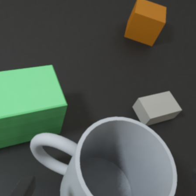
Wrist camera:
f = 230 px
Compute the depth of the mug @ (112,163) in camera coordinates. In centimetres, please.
Estimated at 25cm.
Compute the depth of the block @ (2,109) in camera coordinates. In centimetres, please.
Estimated at 19cm.
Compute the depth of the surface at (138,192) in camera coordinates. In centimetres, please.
Estimated at 22cm.
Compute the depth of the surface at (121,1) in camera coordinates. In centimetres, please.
Estimated at 45cm.
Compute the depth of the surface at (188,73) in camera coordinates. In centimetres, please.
Estimated at 37cm.
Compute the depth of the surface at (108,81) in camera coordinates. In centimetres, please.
Estimated at 32cm.
